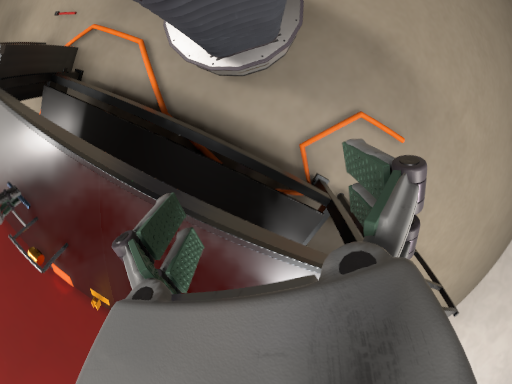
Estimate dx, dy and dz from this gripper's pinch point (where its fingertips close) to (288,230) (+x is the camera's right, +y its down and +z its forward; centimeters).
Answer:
(14.4, 17.0, 76.3)

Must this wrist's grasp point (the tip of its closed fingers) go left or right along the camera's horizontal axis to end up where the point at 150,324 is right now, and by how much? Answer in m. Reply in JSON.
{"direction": "left", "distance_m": 0.029}

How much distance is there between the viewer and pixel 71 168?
10.48 inches

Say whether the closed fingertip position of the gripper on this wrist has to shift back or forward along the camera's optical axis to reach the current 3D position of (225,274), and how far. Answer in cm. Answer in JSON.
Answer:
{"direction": "forward", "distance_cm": 22.5}

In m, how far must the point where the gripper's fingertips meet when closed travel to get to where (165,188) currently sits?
0.235

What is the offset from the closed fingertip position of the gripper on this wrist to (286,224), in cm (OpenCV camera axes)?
(13.1, 14.0, 74.8)

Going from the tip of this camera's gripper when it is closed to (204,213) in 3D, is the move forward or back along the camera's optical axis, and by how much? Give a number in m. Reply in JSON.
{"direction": "forward", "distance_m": 0.175}

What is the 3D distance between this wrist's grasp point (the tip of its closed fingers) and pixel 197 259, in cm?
6.4

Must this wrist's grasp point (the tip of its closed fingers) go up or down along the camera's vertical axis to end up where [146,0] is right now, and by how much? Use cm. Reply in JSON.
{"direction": "up", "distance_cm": 30.5}

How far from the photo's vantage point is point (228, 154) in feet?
2.641

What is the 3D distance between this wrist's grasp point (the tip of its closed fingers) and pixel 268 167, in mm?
705

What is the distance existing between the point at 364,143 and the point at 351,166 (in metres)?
0.016

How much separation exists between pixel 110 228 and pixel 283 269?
0.351 m

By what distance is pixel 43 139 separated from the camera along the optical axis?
237 millimetres

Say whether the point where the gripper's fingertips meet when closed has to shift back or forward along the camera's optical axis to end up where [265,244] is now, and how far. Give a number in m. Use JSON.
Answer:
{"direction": "forward", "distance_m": 0.180}

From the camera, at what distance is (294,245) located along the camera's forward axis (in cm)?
34.8

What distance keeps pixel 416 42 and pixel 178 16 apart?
4.496 feet

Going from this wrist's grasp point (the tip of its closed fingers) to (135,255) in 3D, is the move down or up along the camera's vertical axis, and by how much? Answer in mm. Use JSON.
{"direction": "down", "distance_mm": 20}

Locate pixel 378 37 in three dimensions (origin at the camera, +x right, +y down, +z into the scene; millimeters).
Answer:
(697, -880, 733)

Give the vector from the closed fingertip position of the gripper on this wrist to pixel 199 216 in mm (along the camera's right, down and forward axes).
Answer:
(-90, 30, 160)
